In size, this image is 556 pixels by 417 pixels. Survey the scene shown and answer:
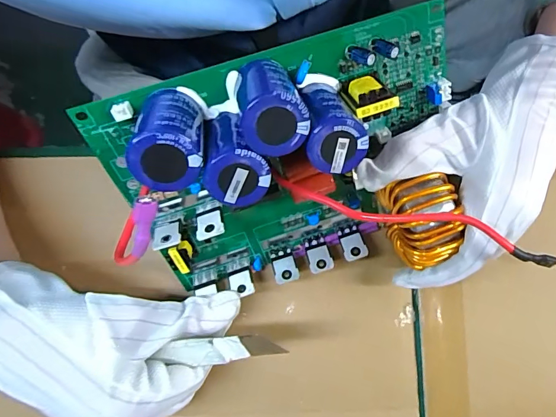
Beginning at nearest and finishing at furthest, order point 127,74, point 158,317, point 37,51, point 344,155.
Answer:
point 344,155
point 158,317
point 127,74
point 37,51

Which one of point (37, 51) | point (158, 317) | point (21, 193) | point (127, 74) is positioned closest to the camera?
point (158, 317)

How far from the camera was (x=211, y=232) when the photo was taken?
0.232m

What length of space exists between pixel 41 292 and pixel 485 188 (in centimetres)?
24.2

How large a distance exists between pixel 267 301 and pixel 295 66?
161mm

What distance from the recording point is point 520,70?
21.0 centimetres

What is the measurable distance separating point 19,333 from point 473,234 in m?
0.233

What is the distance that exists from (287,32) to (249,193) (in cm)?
25.6

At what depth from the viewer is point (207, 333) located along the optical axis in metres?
0.251

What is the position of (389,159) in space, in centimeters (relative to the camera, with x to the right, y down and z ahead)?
(6.3, -2.8, 21.5)

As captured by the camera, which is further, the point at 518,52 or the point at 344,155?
the point at 518,52

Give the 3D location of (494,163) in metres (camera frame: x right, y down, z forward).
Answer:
(0.116, -0.024, 0.198)

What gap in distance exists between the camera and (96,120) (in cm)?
21.3

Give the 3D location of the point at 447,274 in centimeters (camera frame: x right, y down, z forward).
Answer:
(10.0, 3.8, 22.0)

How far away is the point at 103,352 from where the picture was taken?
8.44 inches

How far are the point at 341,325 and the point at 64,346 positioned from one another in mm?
166

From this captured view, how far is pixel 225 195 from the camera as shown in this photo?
18.9 centimetres

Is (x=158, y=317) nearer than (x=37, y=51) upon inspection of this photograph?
Yes

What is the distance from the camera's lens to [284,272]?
265 millimetres

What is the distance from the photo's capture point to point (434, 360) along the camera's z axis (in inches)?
10.28

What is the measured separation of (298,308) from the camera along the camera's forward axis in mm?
286

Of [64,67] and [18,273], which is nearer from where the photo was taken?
[18,273]

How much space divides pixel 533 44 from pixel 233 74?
173 mm
